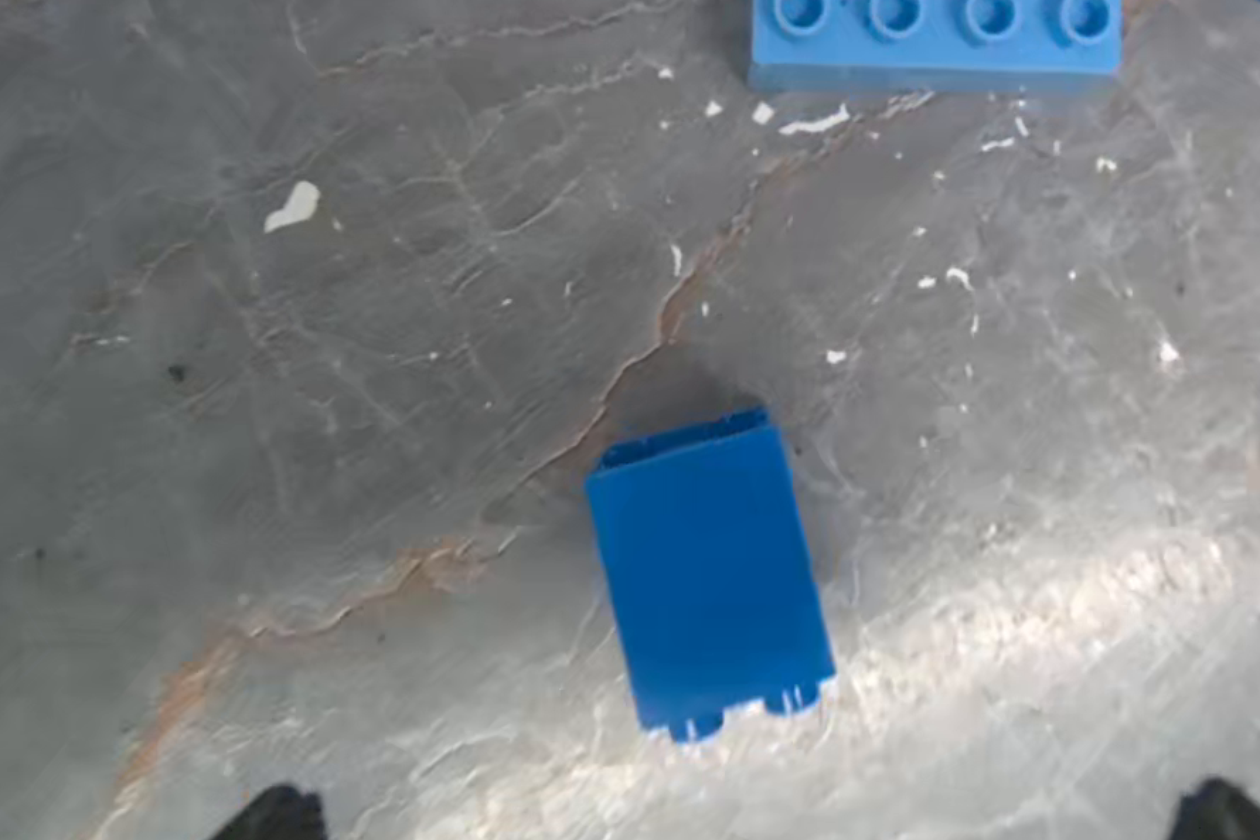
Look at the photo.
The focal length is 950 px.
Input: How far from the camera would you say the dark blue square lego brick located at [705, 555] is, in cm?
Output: 14.7
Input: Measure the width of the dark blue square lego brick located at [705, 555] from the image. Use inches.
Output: 1.2
